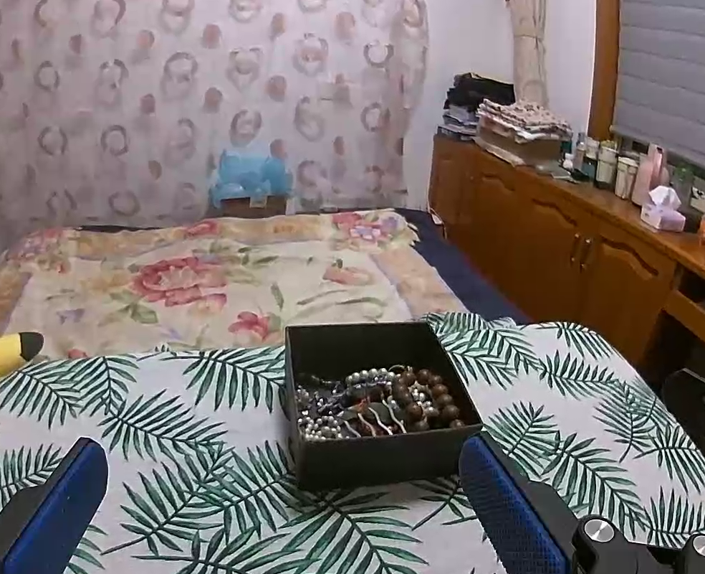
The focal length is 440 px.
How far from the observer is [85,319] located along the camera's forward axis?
90.7 cm

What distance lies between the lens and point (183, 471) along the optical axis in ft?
0.946

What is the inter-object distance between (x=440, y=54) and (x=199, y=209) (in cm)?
151.5

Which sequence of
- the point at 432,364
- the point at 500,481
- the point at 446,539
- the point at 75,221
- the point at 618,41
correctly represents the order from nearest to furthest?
the point at 500,481 → the point at 446,539 → the point at 432,364 → the point at 618,41 → the point at 75,221

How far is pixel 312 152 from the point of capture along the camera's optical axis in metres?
2.143

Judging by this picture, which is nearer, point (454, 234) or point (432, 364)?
point (432, 364)

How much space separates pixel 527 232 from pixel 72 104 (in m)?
2.092

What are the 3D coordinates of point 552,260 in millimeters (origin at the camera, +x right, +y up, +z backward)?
(776, 111, -1586)

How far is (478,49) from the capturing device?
2.123 meters

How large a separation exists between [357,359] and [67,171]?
79.83 inches

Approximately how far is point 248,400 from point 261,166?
1.864m

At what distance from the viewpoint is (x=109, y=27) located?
1539mm

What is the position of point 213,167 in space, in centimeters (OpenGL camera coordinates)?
(-66.5, 59.3, -202.9)

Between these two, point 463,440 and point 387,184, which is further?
point 387,184

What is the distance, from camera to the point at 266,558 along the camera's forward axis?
9.34 inches

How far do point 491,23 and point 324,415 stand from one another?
97.62 inches

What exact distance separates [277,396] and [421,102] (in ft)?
7.109

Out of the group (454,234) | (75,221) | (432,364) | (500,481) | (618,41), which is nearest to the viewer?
(500,481)

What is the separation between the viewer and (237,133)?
2.002 m

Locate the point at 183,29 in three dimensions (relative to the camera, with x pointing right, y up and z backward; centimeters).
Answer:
(-72.4, 120.6, -168.0)

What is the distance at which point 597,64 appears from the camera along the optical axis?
161.3 cm

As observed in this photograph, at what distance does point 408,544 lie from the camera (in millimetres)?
258

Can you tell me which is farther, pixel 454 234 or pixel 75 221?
pixel 454 234
